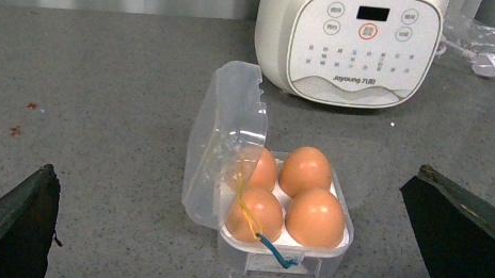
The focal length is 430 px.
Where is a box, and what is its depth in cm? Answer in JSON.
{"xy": [207, 194], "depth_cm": 28.4}
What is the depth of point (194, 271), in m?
0.321
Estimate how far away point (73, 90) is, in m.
0.529
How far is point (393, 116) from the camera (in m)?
0.511
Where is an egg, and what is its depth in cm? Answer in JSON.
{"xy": [316, 221], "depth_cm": 30.2}
